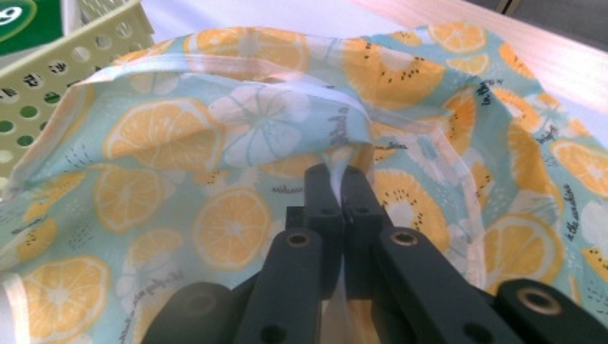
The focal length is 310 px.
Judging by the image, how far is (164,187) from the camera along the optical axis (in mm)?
165

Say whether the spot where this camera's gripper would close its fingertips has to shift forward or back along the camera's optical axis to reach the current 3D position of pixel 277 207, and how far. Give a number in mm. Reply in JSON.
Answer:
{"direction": "forward", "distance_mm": 37}

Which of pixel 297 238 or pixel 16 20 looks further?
pixel 16 20

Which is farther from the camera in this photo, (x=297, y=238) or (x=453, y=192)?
(x=453, y=192)

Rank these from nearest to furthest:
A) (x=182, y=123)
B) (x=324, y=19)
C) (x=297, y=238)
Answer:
(x=297, y=238) → (x=182, y=123) → (x=324, y=19)

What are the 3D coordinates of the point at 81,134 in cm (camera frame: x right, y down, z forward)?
(-10.2, -1.7, 14.2)

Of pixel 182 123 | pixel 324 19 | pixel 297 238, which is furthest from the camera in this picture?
pixel 324 19

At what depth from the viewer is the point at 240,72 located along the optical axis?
14.3cm

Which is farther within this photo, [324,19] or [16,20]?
[324,19]

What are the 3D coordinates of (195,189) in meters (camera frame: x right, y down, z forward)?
(-0.057, 0.010, 0.165)

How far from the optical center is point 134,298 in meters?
0.147

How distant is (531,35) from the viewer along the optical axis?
12.08 inches

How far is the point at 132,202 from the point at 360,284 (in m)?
0.135

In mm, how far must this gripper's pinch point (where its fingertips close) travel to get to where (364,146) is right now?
22

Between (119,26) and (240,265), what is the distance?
16.5cm

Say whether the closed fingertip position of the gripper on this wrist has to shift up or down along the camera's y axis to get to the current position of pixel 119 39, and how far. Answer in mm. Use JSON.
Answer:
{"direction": "up", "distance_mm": 91}

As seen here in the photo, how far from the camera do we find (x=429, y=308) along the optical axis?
2.00 inches

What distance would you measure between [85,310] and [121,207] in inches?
1.98

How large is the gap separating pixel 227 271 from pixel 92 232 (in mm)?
77

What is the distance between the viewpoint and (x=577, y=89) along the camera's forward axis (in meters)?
0.269

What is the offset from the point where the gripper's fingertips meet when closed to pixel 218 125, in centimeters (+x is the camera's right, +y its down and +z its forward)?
(-4.7, -2.7, 2.7)

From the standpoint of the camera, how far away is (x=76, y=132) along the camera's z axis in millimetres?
142

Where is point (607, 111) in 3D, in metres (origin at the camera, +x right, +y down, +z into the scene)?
(0.249, -0.050, 0.255)

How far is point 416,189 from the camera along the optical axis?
169 mm

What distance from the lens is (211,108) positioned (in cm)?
13.5

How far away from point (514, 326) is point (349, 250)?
0.123 feet

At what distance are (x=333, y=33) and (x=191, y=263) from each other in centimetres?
23.6
